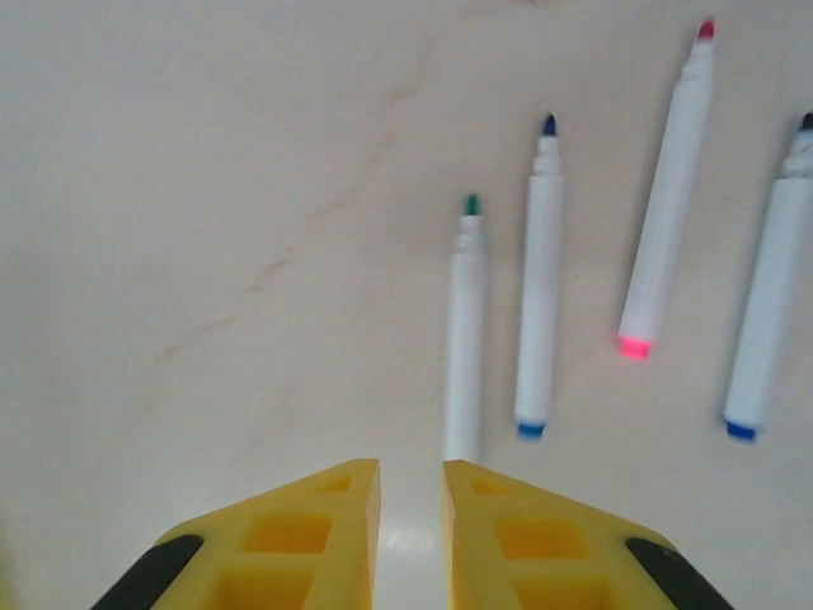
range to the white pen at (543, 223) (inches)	5
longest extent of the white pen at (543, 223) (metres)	0.09
